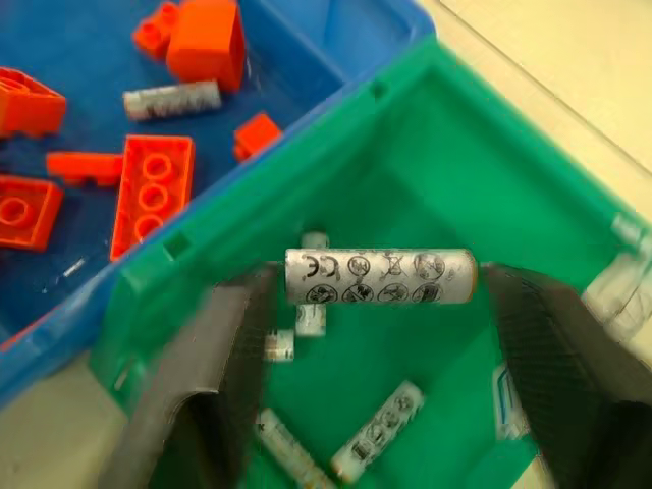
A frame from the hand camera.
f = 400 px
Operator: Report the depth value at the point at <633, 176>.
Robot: I'd say 0.236 m.
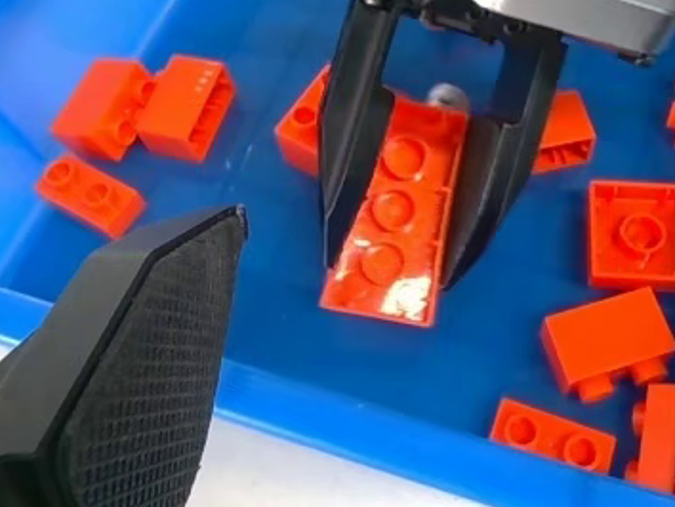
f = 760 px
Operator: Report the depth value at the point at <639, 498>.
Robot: I'd say 0.138 m.
